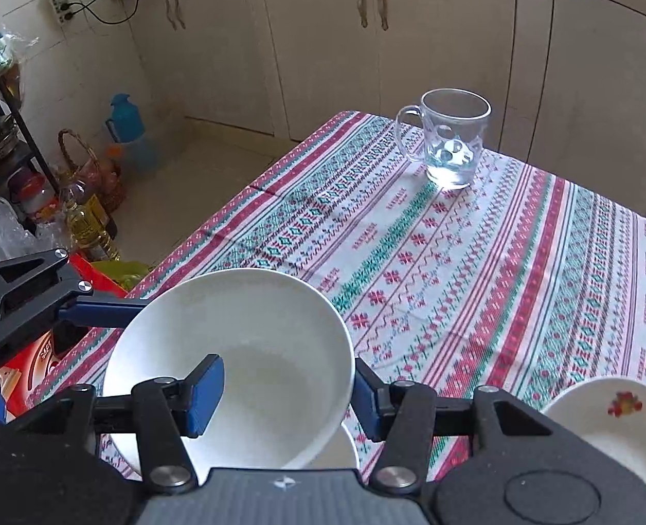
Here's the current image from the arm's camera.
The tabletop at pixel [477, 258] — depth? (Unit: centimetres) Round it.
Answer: 36 cm.
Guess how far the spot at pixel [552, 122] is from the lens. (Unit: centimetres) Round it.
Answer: 79 cm.
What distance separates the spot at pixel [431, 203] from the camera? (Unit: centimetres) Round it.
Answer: 42 cm.
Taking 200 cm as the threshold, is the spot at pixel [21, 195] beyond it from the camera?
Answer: No.
